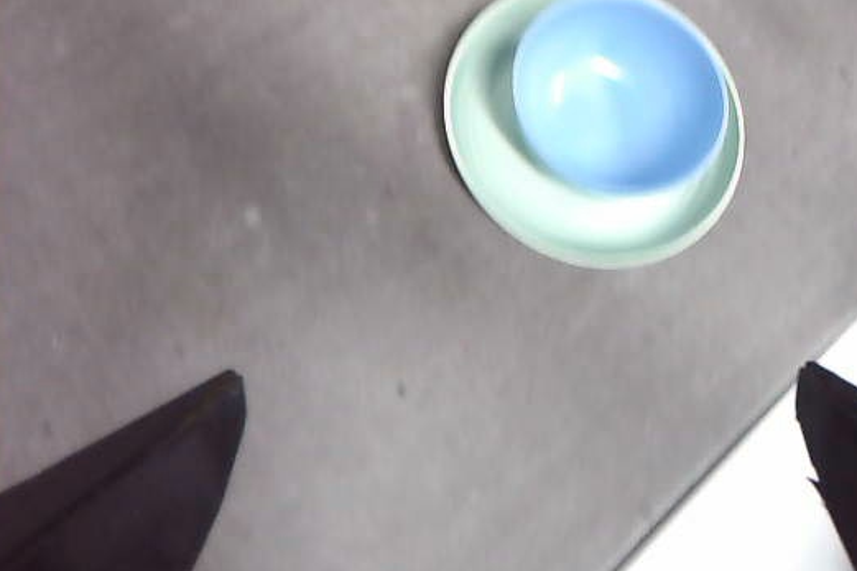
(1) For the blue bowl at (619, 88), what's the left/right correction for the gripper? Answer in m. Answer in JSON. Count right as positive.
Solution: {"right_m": 0.06}
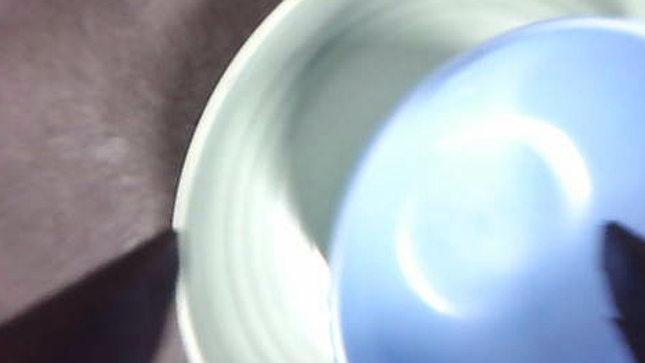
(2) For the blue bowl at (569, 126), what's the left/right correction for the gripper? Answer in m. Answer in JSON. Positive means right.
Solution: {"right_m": 0.06}
